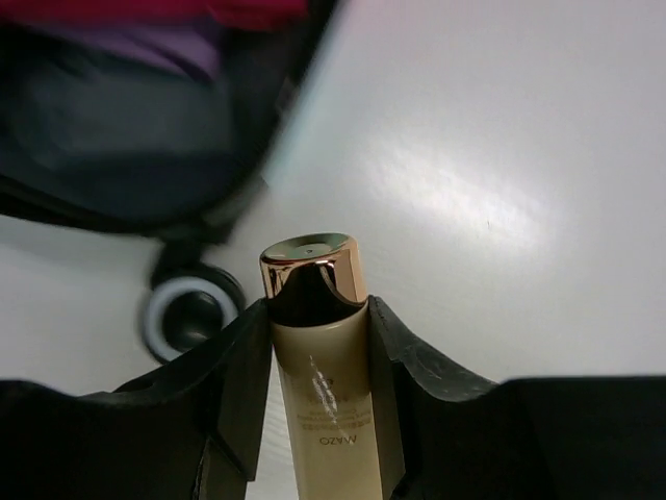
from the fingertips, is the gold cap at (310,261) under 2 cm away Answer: No.
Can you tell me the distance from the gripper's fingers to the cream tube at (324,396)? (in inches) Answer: 1.3
